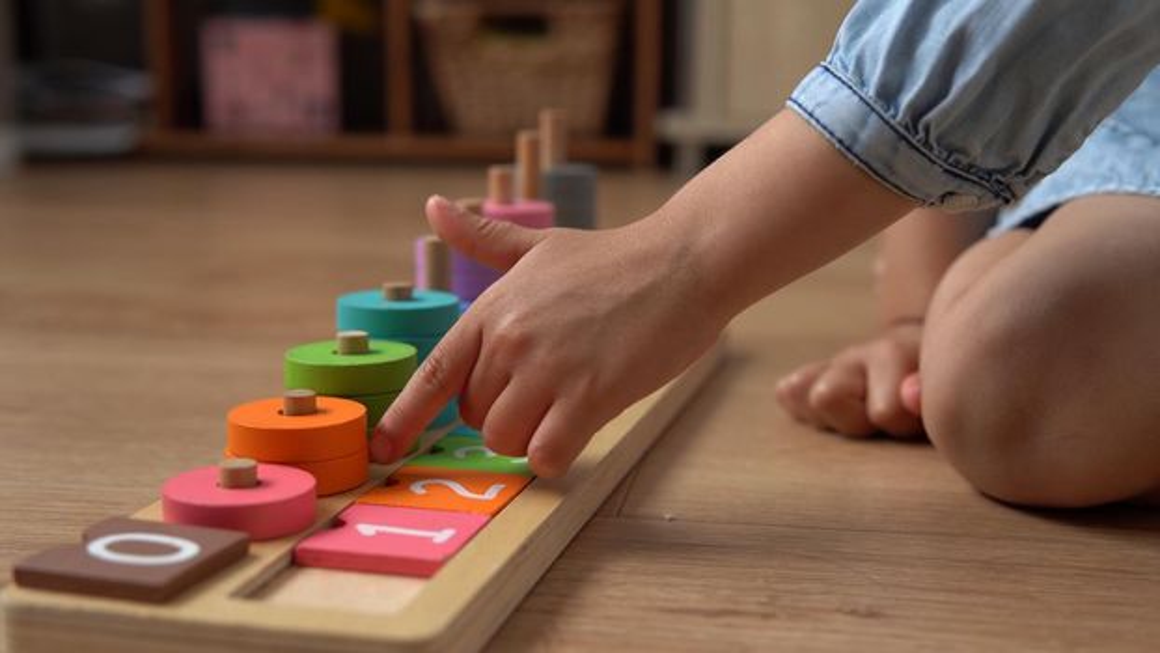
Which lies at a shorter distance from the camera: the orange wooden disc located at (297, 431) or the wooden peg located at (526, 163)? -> The orange wooden disc.
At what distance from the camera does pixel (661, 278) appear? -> Roughly 49.4 cm.
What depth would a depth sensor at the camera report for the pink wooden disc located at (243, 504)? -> Roughly 46.5 cm.
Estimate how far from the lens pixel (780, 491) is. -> Roughly 56.1 cm.
